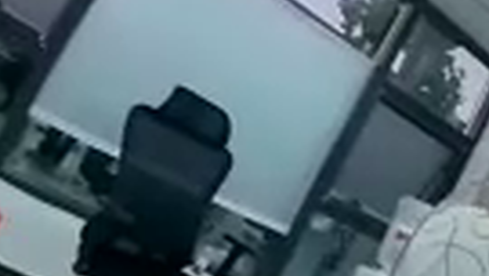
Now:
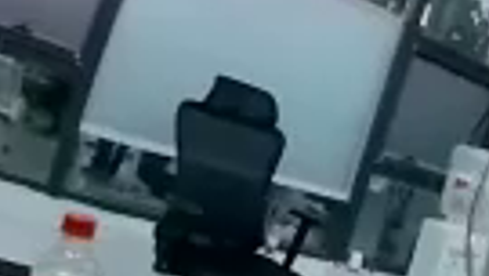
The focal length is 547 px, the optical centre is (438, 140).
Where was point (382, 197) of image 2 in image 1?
[322, 236]
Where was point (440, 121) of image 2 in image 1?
[393, 169]
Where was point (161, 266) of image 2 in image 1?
[80, 267]
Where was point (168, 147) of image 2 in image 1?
[113, 147]
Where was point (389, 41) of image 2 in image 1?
[356, 82]
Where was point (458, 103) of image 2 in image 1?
[414, 155]
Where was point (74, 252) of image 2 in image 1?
out of view
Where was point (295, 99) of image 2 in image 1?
[250, 123]
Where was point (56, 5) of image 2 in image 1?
out of view
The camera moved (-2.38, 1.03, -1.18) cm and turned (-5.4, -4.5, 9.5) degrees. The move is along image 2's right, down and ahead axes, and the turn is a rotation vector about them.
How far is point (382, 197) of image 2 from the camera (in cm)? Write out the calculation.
Match in image 1: (322, 236)
Lens distortion: small
Without the rotation = (322, 236) rotated by (5.4, 4.5, -9.5) degrees = (380, 197)
Parallax in x = 380 − 382 = -2 px, too small to triangulate
Depth ≈ 350.0 cm
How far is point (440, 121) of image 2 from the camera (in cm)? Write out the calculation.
Match in image 1: (393, 169)
Lens distortion: small
Without the rotation = (393, 169) rotated by (5.4, 4.5, -9.5) degrees = (437, 121)
Parallax in x = 437 − 440 = -3 px, too small to triangulate
Depth ≈ 368.0 cm
